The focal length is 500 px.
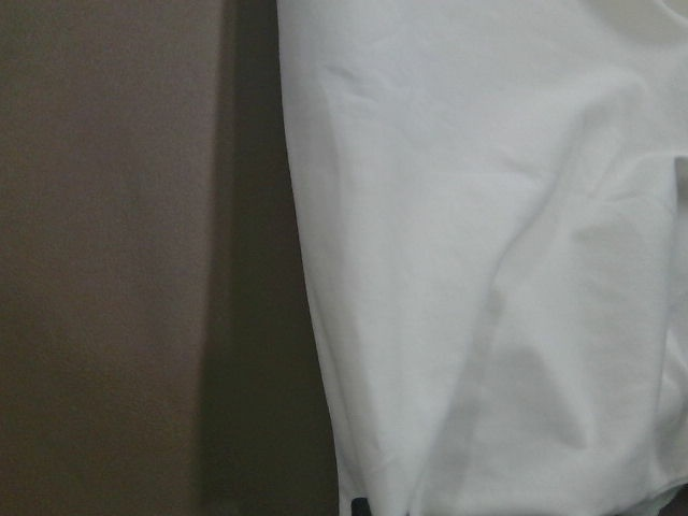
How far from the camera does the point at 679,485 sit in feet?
0.83

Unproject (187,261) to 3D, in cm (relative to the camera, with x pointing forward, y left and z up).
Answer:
(17.2, 5.4, 0.0)

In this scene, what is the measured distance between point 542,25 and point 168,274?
0.22m

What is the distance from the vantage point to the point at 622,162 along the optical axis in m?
0.27

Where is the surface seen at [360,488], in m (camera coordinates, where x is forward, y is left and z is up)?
(0.152, -0.005, -0.069)

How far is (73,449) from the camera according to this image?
149 mm

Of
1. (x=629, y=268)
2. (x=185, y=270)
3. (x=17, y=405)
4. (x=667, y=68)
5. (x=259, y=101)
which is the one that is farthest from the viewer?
(x=667, y=68)

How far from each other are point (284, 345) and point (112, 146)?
0.295ft

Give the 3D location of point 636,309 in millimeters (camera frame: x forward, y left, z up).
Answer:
(246, -144, -24)

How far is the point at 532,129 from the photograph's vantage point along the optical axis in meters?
0.23

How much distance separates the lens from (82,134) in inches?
6.43

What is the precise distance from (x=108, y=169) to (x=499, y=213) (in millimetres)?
154

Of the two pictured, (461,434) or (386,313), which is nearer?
(386,313)

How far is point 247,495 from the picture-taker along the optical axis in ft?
0.55

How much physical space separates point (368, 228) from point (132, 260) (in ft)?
0.26

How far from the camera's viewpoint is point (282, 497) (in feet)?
0.57

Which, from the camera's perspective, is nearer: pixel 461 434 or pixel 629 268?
pixel 461 434

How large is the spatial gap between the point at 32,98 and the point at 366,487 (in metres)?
0.16

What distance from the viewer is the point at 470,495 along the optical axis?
0.20 m

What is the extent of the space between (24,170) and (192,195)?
5.1 centimetres

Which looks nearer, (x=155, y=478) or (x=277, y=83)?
(x=155, y=478)

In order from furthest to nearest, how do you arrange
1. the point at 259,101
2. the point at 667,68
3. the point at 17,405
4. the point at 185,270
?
the point at 667,68
the point at 259,101
the point at 185,270
the point at 17,405

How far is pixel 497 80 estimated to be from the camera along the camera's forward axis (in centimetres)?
23.4
